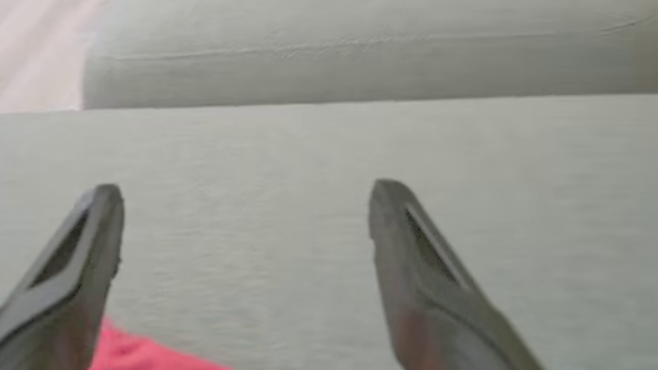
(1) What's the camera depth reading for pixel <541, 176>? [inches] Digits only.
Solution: 12.3
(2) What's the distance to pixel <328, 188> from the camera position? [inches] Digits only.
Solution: 12.6
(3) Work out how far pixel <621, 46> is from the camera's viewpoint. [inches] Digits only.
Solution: 19.9
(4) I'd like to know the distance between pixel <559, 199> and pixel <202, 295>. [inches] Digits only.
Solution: 6.6
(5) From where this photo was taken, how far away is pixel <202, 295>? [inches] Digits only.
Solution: 10.8
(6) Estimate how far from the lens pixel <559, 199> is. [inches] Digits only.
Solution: 11.8
